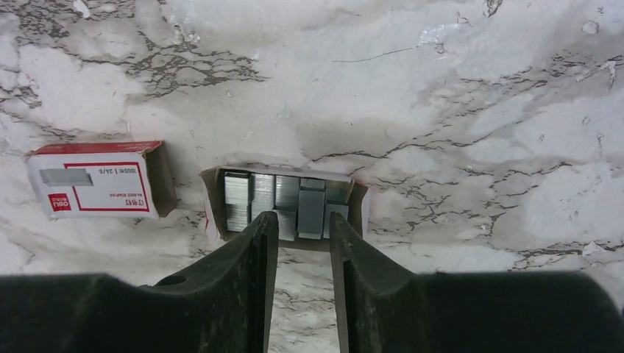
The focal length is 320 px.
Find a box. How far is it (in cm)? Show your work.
Location: (94, 179)
Endpoints: (31, 183), (172, 179)
Size in the image = √((172 - 31)² + (183 - 179)²) = 141 px
Physical size ≈ 7.1 cm
Distance = focal length · physical size / size in the image = 320 · 7.1 / 141 = 16.1 cm
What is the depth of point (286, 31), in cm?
14.4
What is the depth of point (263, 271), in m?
0.10
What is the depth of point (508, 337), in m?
0.03
